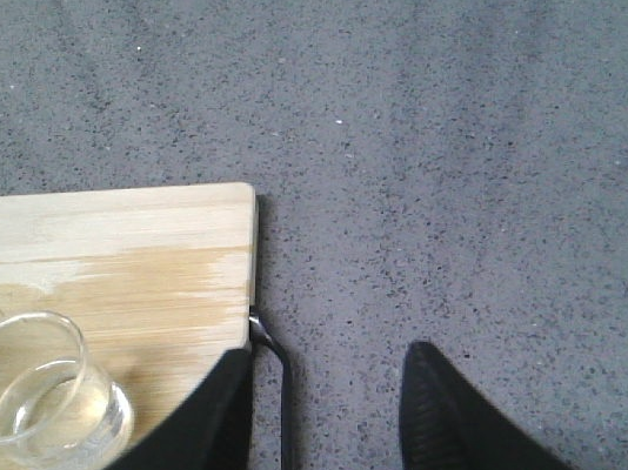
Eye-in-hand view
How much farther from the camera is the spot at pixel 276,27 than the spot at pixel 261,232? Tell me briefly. Just about 131 millimetres.
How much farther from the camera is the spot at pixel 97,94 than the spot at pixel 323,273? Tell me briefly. Just about 114 millimetres.
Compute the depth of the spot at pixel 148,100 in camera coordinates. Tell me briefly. Looks like 419 millimetres.
